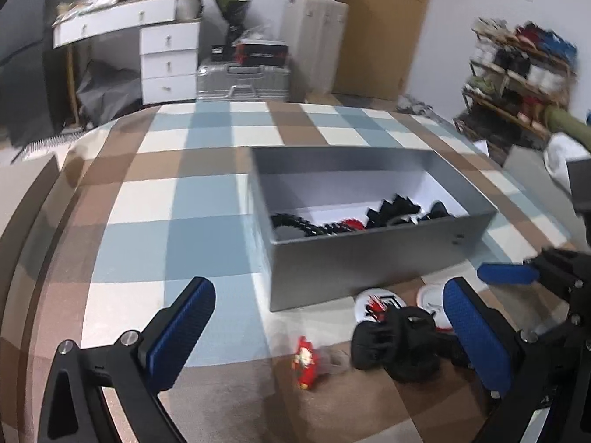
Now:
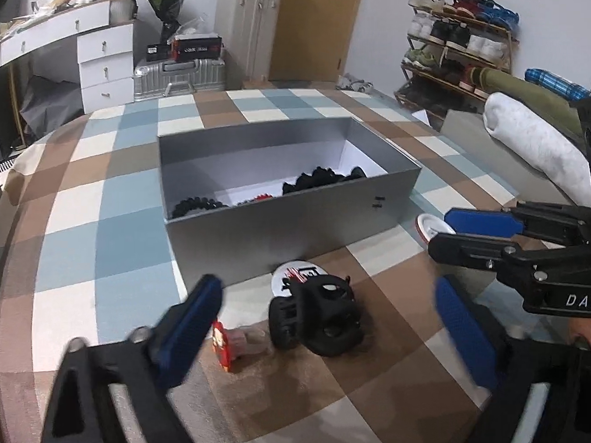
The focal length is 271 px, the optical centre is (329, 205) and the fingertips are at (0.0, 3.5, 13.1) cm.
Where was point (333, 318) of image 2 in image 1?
[417, 348]
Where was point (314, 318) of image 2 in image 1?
[404, 345]
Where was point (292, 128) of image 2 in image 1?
[375, 155]
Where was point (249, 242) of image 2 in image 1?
[338, 267]
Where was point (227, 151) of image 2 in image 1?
[313, 170]
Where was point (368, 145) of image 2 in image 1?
[448, 181]
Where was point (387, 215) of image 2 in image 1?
[461, 251]
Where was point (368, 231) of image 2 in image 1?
[441, 264]
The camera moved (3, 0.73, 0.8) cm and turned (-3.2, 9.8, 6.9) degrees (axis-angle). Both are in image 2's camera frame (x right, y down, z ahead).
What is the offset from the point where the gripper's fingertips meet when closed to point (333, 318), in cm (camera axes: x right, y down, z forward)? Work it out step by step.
Same point in image 1: (417, 348)
Lens distortion: too large to triangulate
Depth: about 12.9 cm
Right of the camera: about 0.2 cm
Down from the camera: about 5.8 cm
From the fingertips = (right, down, depth) - fingertips = (0.2, 5.8, 12.9) - (0.0, 3.5, 13.1) = (0.2, 2.3, -0.2) cm
Is that point where the fingertips would close? no
